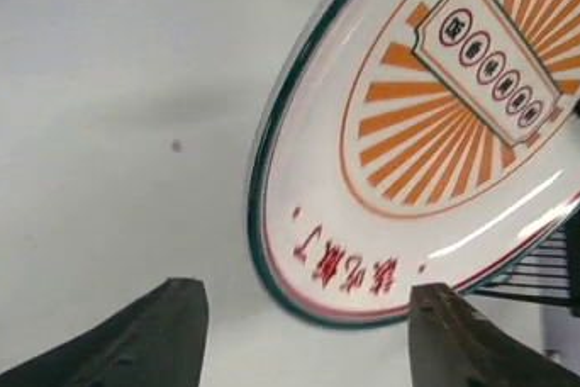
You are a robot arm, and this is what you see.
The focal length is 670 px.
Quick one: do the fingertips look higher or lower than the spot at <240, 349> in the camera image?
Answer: Higher
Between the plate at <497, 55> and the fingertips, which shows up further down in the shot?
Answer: The fingertips
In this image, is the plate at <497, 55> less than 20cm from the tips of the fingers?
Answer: Yes
